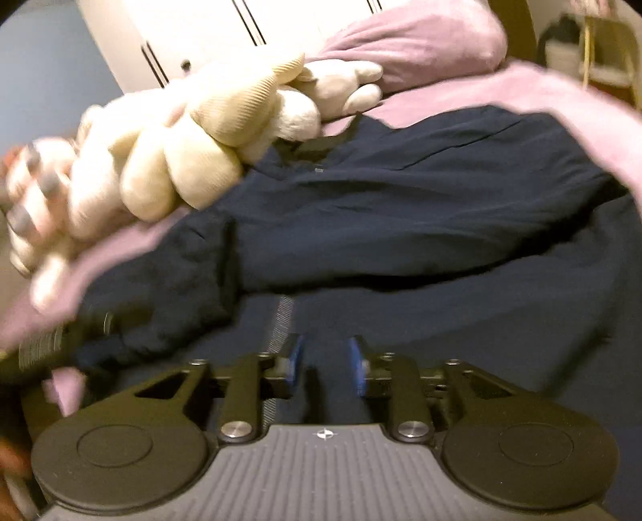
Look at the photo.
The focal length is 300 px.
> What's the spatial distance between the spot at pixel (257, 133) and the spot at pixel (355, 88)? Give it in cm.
Roughly 25.8cm
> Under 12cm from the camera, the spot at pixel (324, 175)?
No
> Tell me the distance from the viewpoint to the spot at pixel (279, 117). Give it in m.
Roughly 0.455m
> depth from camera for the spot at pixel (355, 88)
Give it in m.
Roughly 0.554m
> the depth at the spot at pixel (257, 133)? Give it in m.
Roughly 0.461m
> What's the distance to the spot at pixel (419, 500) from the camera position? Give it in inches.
Roughly 1.5in
